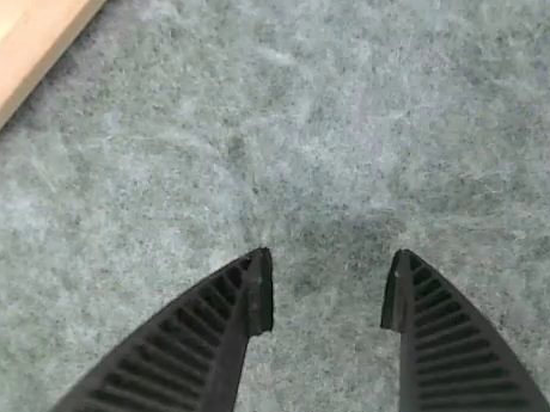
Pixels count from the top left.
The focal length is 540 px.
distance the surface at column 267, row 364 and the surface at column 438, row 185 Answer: 0.071 metres
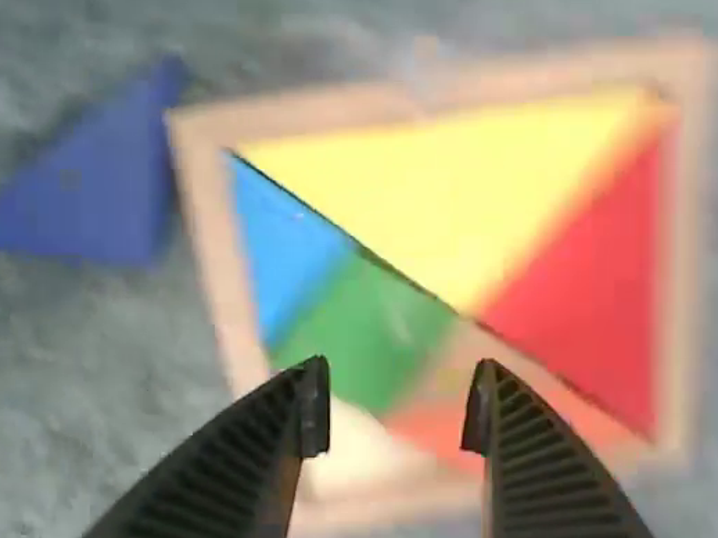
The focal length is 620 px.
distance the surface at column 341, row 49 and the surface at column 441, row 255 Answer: 0.053 metres
